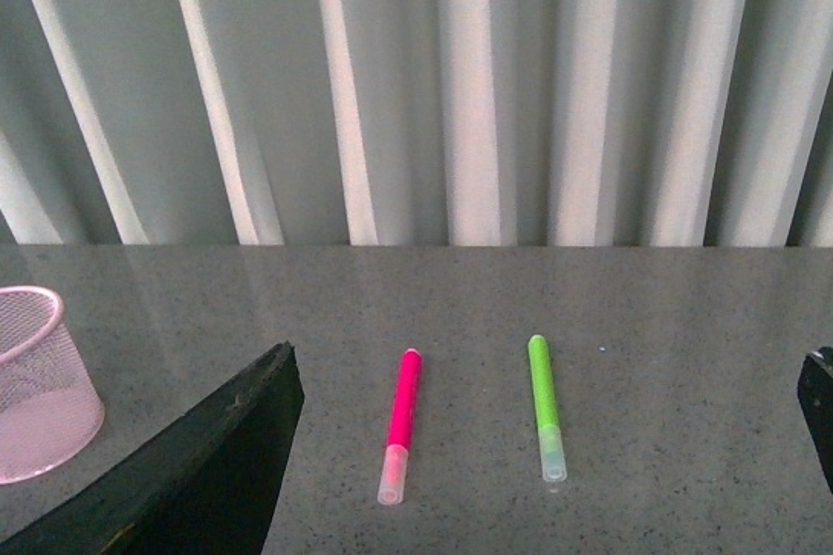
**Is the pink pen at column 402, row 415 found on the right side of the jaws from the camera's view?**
No.

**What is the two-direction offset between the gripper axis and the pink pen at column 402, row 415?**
You'd move 7 centimeters left and 26 centimeters down.

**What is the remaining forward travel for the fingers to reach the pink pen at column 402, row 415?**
About 23 centimeters along the axis.

